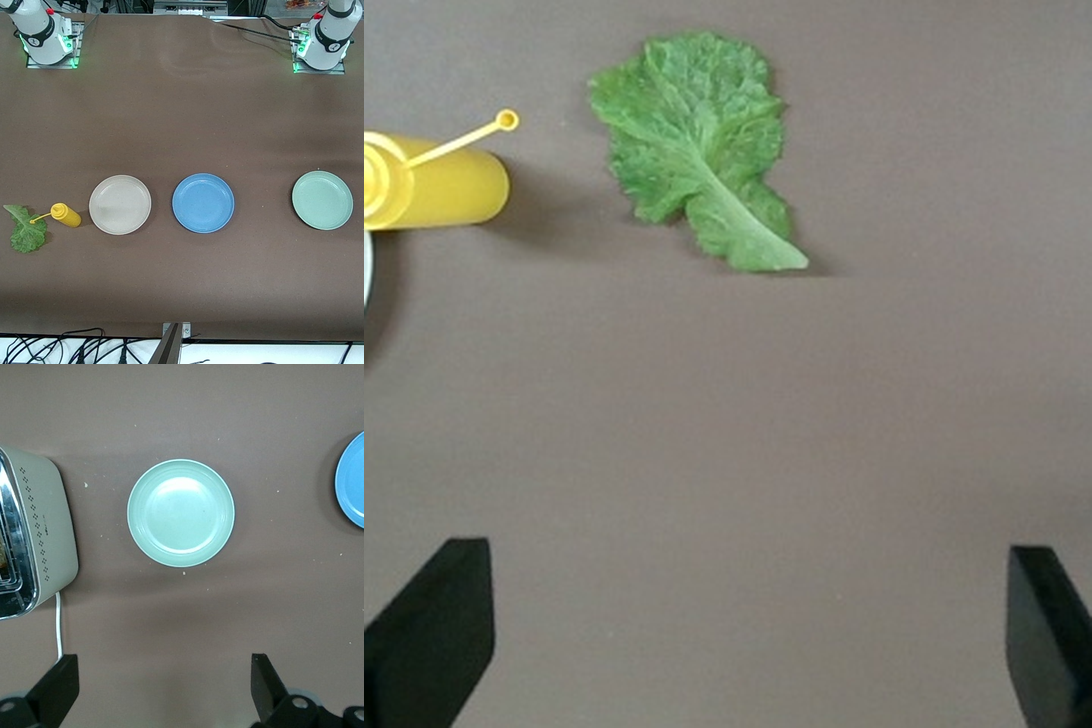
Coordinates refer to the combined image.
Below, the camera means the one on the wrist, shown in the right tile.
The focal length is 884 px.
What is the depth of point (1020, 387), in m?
0.567
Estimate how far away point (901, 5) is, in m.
0.556
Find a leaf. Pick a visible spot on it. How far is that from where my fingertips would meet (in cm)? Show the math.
Where the fingertips would meet: pixel (757, 565), depth ≈ 16.4 cm
Leaf: pixel (695, 146), depth ≈ 54.1 cm
Forward = object depth - fingertip depth = 54.1 - 16.4 = 37.7 cm
Right of the fingertips ≈ -6.3 cm
Down from the fingertips ≈ -12.0 cm
Distance = √(forward² + right² + down²) = √(37.7² + (-6.3)² + (-12.0)²) = 40.1 cm
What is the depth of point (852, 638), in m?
0.576
